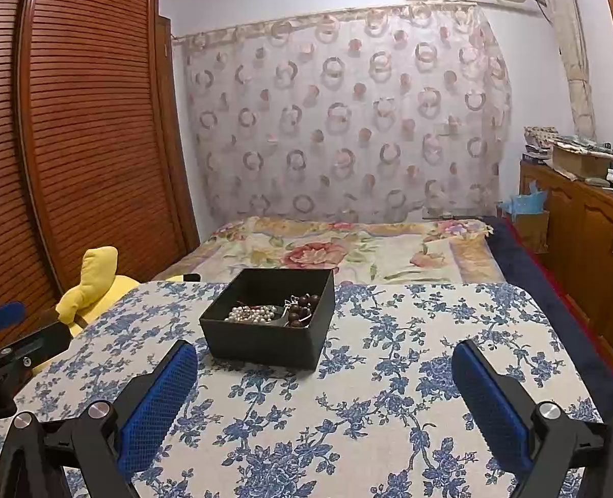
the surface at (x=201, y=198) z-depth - 2.40 meters
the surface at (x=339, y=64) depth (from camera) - 1.85 meters
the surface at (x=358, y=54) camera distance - 1.80 meters
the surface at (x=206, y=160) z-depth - 2.29 meters
